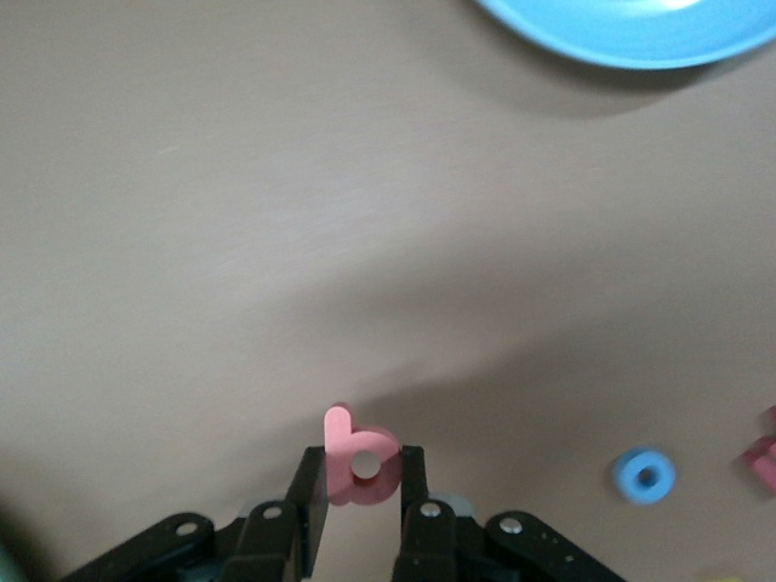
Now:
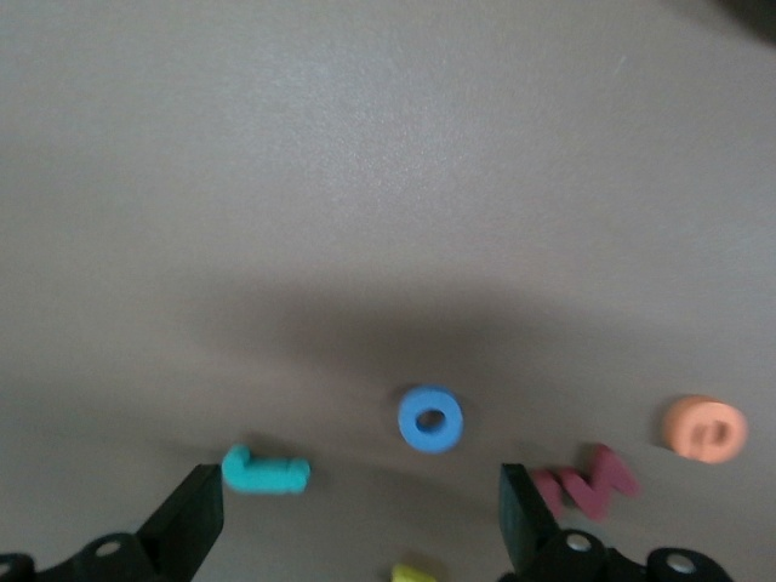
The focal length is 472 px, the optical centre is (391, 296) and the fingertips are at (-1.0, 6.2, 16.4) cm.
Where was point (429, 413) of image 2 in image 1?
[639, 472]
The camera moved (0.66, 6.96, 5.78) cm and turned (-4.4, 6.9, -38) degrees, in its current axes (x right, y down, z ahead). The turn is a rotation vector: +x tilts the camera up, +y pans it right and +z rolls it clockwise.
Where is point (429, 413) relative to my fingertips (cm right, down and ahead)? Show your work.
Match in image 1: (639, 472)
Lens distortion: small
With the camera's turn undone = (639, 472) rotated by (4.4, -6.9, 38) degrees = (432, 517)
Disparity in y = 517 - 413 = 104 px
Pixels from centre = 517 - 296 = 221 px
Depth = (focal length * move down - pixels from centre * move ahead) / disparity = (472 * 6.96 - 221 * 5.78) / 104 = (3285.12 - 1277.38) / 104 = 2007.74 / 104 = 19.3 cm
Right of the camera = (x - centre x) * depth / focal length = (429 - 391) * 19.3 / 472 = 1.6 cm
Down from the camera = (y - centre y) * depth / focal length = (413 - 296) * 19.3 / 472 = 4.8 cm
From the fingertips = (right, down, depth) - fingertips = (1.6, 4.8, 19.3) - (-1.0, 6.2, 16.4) = (2.6, -1.4, 2.9) cm
Between the fingers? no
